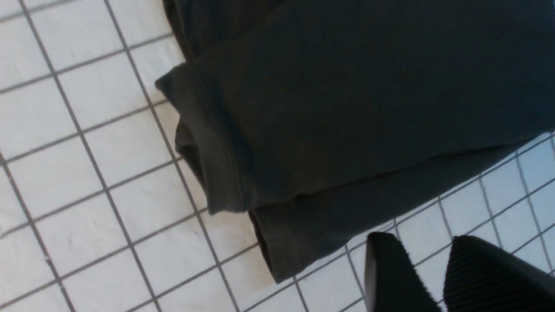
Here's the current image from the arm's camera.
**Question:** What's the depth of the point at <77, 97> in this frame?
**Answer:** roughly 25.0 cm

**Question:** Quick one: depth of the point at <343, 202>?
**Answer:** roughly 26.8 cm

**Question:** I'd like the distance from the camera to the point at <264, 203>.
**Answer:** roughly 24.5 cm

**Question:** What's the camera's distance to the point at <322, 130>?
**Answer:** roughly 26.3 cm

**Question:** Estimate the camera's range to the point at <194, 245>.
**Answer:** roughly 28.2 cm

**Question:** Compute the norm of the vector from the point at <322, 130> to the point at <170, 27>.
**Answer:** roughly 12.4 cm

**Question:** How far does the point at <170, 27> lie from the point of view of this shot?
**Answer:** roughly 26.6 cm

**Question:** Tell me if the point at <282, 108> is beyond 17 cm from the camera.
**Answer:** yes

